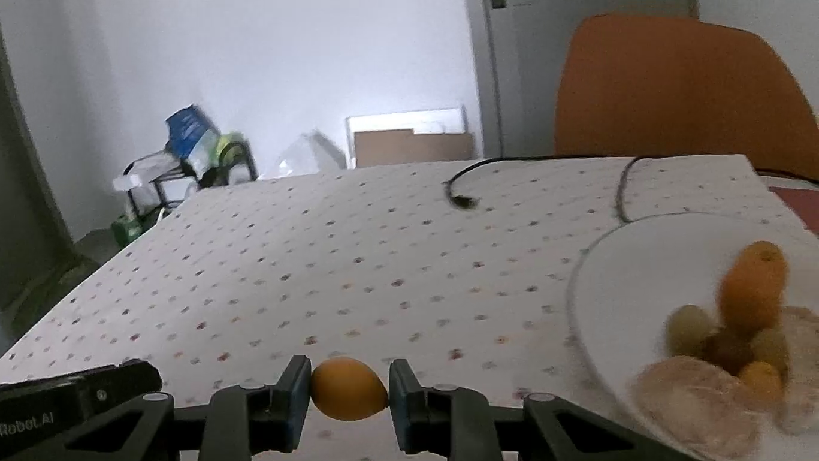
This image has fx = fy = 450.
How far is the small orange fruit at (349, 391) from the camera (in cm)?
12.9
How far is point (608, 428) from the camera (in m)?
0.07
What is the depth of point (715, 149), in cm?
49.6
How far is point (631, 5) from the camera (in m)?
1.13
